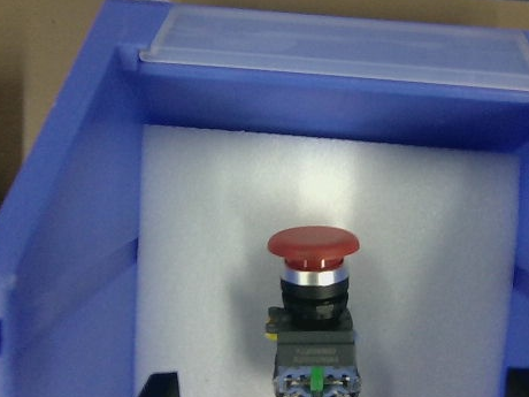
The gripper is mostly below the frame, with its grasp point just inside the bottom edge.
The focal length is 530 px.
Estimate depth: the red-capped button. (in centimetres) 21.4cm.
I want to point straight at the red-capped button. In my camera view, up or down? Up.
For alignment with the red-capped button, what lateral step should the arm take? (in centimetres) 0.8cm to the left.
